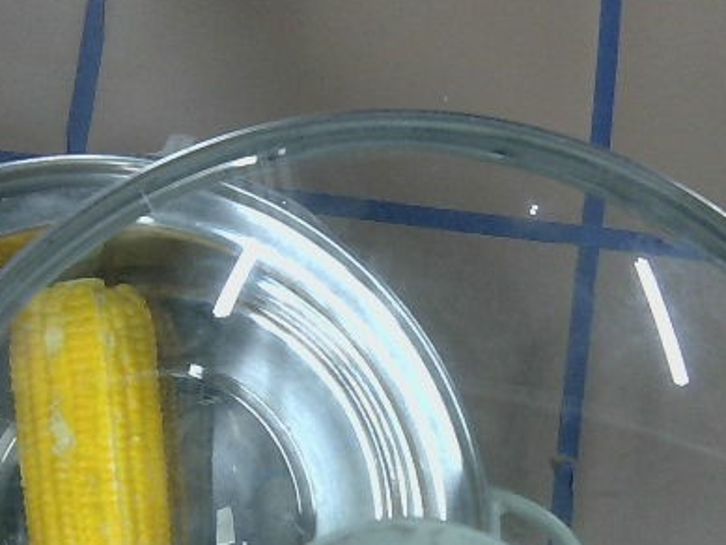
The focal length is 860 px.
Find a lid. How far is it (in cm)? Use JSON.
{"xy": [650, 379], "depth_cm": 39.9}
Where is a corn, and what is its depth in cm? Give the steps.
Pixel: (81, 344)
Edge pixels: (30, 542), (169, 529)
Apparent size = sqrt((169 - 30)**2 + (542 - 529)**2) = 140 px
Actual size ~ 4.6 cm
Depth = focal length * actual size / apparent size = 860 * 4.6 / 140 = 28.3 cm
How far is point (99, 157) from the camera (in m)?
0.26
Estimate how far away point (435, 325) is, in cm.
39.6
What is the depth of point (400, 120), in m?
0.19
